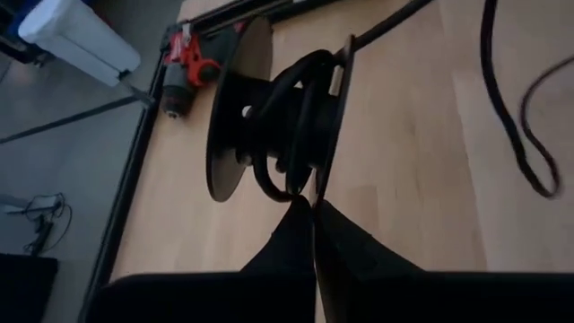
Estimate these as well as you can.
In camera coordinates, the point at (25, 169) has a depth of 96 inches.
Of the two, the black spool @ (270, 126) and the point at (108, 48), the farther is the point at (108, 48).
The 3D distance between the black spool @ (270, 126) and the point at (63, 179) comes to 102 inches.
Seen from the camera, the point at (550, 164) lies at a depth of 10 inches.
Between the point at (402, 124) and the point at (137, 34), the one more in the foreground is the point at (402, 124).
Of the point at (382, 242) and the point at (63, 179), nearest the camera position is the point at (382, 242).
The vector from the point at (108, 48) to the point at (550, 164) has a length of 100 inches.
